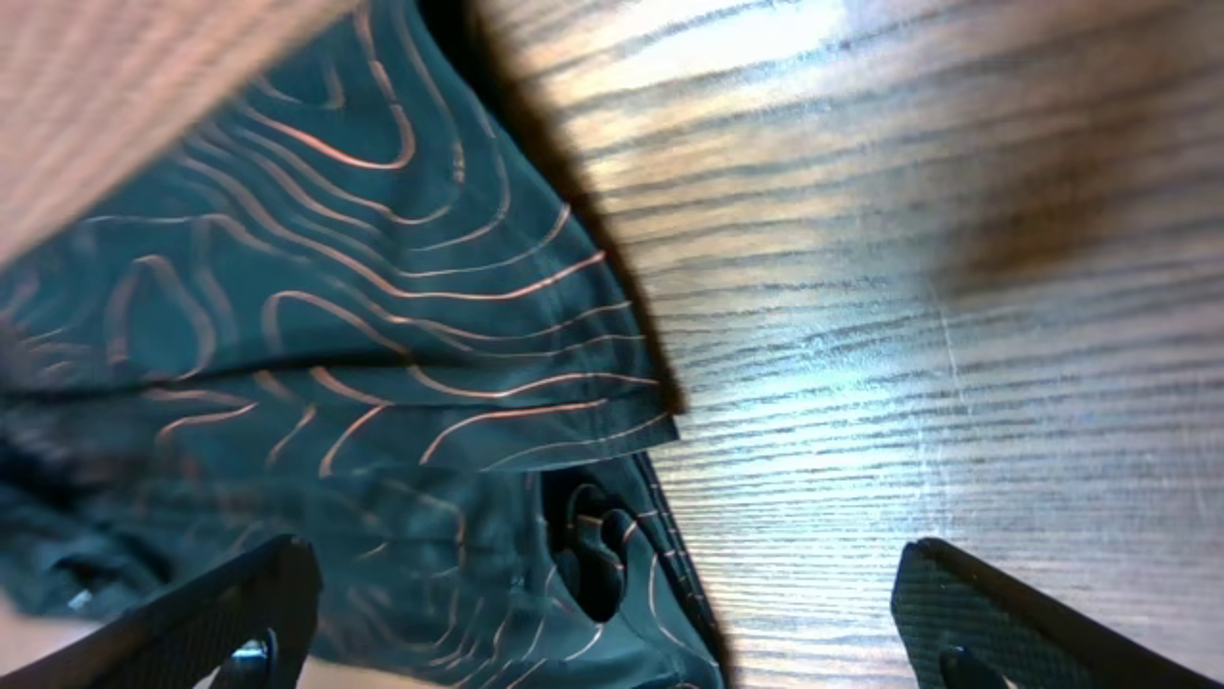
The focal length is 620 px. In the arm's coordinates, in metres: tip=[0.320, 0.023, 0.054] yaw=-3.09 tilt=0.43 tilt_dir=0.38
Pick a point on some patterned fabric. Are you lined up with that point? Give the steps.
Patterned fabric: at (326, 347)
Where the gripper would land: (713, 364)
Error right in the picture: about -0.118 m
Error up in the picture: about -0.023 m (as if seen from straight overhead; perspective puts the point's pixel above the landing spot)
Picture right, in the arm's axes = (cos(yaw), sin(yaw)) = (cos(-3.09), sin(-3.09)) = (-0.999, -0.052)
Picture up, in the arm's axes = (-sin(yaw), cos(yaw)) = (0.052, -0.999)
Move = error right * picture right + error up * picture up = -0.118 * (-0.999, -0.052) + (-0.023) * (0.052, -0.999) = (0.117, 0.029) m
Target = tip + move = (0.320, 0.023) + (0.117, 0.029) = (0.437, 0.052) m
Distance to move = sqrt(0.117^2 + 0.029^2) = 0.121 m
Lined up (within 0.02 m)? 0.121 >= 0.02, so no
